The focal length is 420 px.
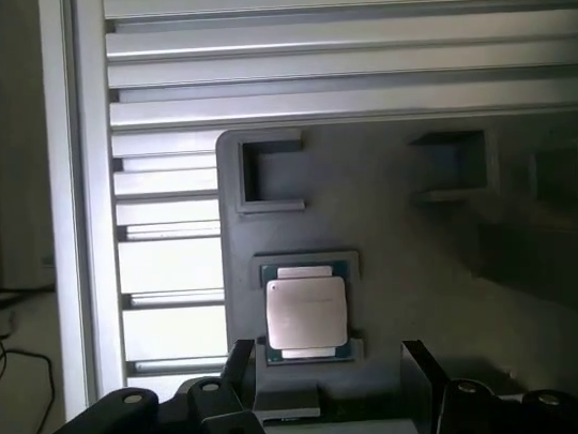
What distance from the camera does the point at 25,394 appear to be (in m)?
1.071

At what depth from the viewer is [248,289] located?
0.231 meters

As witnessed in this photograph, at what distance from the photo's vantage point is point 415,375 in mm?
122

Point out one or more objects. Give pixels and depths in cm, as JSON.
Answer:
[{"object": "cpu", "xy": [306, 314], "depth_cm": 21.8}, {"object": "grey fixture plate", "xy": [404, 217], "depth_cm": 23.2}]

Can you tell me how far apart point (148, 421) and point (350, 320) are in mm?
154

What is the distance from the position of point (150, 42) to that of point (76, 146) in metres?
0.073

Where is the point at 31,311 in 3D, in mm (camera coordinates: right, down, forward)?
(-654, 240, 1071)

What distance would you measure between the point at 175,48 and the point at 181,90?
0.077 ft

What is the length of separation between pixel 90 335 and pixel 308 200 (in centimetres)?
14.8

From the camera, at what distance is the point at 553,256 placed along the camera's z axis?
15.9cm

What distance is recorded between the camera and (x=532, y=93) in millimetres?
236

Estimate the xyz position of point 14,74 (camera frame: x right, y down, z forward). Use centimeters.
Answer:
(-68.9, -35.7, 106.1)

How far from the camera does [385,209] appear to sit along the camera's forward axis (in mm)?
232

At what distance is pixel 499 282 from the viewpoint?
0.686 ft

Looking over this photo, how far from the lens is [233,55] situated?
240 mm
